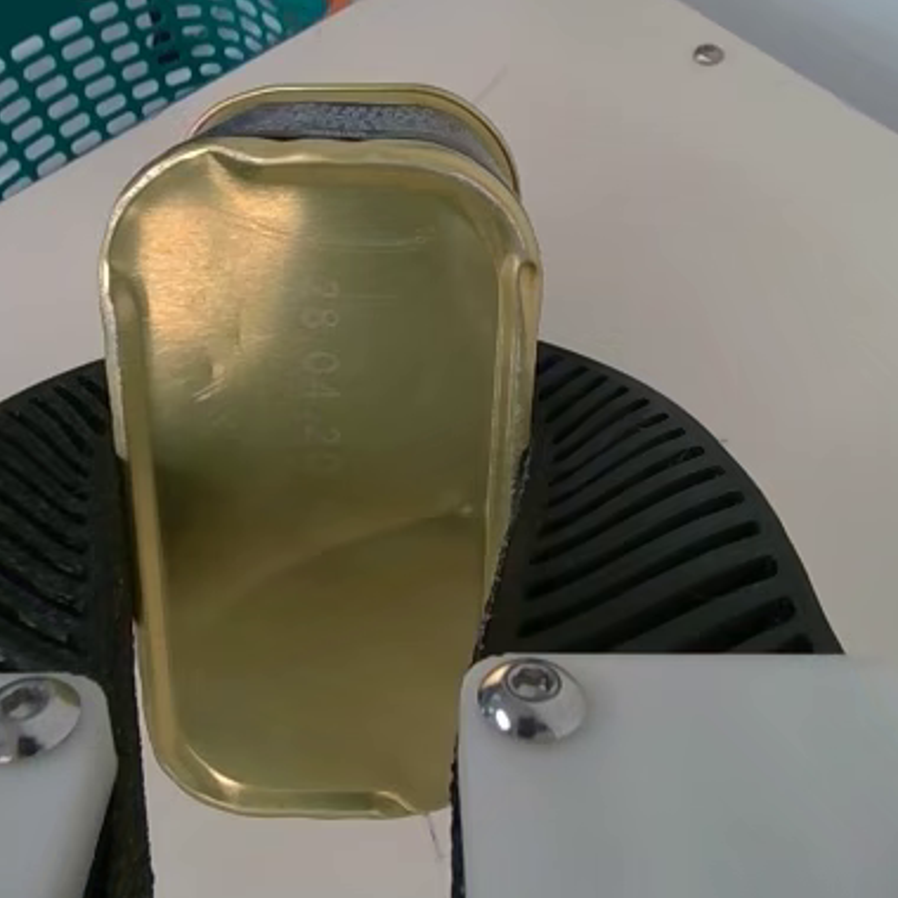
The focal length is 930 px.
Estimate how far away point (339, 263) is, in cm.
9.4
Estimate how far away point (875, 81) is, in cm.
44.4
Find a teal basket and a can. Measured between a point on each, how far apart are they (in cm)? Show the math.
Teal basket: pixel (79, 34), depth ≈ 75.2 cm
Can: pixel (320, 265), depth ≈ 9.4 cm
Difference in the image plane ≈ 36.2 cm
Depth difference = 75.2 - 9.4 = 65.8 cm
Total distance = sqrt(difference in the image plane^2 + depth difference^2) = sqrt(36.2^2 + 65.8^2) = 75.1 cm
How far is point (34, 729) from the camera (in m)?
0.06
